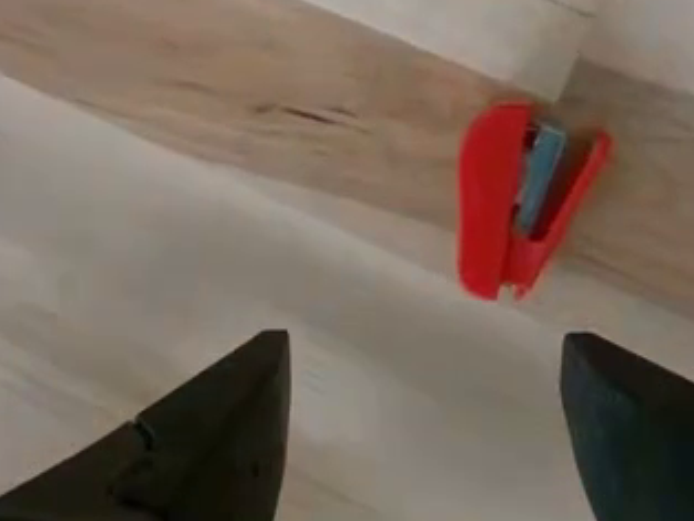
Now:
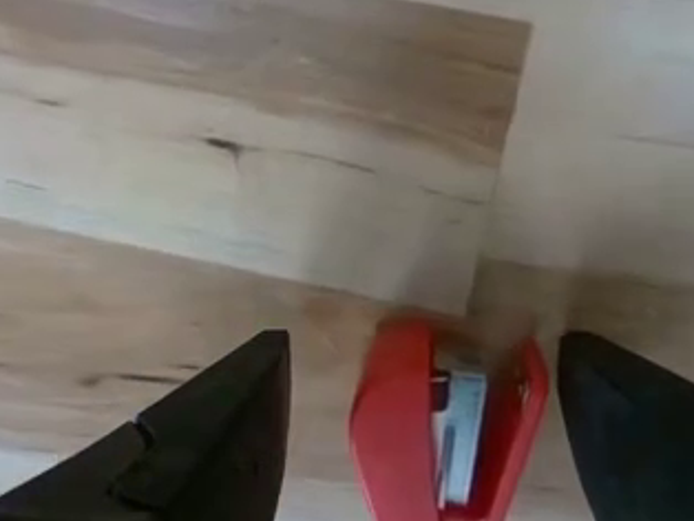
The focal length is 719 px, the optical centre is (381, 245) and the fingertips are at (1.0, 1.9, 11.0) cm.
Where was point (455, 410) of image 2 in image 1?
[538, 153]
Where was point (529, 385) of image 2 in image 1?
[592, 154]
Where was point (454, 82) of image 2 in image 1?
out of view
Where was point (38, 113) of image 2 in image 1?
out of view
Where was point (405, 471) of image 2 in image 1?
[494, 196]
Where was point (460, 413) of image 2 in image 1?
[542, 156]
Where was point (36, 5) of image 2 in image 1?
out of view
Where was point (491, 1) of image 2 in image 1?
out of view
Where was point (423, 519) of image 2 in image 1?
[496, 238]
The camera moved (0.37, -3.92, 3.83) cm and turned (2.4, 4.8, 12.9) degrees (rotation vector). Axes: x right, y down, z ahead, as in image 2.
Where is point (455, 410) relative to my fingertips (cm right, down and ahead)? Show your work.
Match in image 1: (538, 153)
Lens distortion: small
Corrected for the turn = (538, 153) rotated by (-2.4, -4.8, -12.9) degrees = (455, 159)
Disparity in y = 159 - 410 = -251 px
Pixels from centre = 159 - 245 = -86 px
Depth = (focal length * move down - pixels from centre * move ahead) / disparity = (719 * (-3.92) - (-86) * 3.83) / (-251) = (-2818.48 - (-329.38)) / (-251) = -2489.1 / (-251) = 9.9 cm
Right of the camera = (x - centre x) * depth / focal length = (455 - 381) * 9.9 / 719 = 1.0 cm
Down from the camera = (y - centre y) * depth / focal length = (410 - 245) * 9.9 / 719 = 2.3 cm
Offset = (right, down, depth) - fingertips = (1.0, 2.3, 9.9) - (1.0, 1.9, 11.0) = (0.0, 0.4, -1.1) cm
Is that point where the fingertips would close? yes
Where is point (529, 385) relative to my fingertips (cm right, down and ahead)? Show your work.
Match in image 1: (592, 154)
Lens distortion: small
Corrected for the turn = (592, 154) rotated by (-2.4, -4.8, -12.9) degrees = (506, 149)
Disparity in y = 149 - 385 = -236 px
Pixels from centre = 149 - 245 = -96 px
Depth = (focal length * move down - pixels from centre * move ahead) / disparity = (719 * (-3.92) - (-96) * 3.83) / (-236) = (-2818.48 - (-367.68)) / (-236) = -2450.8 / (-236) = 10.4 cm
Right of the camera = (x - centre x) * depth / focal length = (529 - 381) * 10.4 / 719 = 2.1 cm
Down from the camera = (y - centre y) * depth / focal length = (385 - 245) * 10.4 / 719 = 2.0 cm
Offset = (right, down, depth) - fingertips = (2.1, 2.0, 10.4) - (1.0, 1.9, 11.0) = (1.1, 0.1, -0.6) cm
Is that point where the fingertips would close? yes
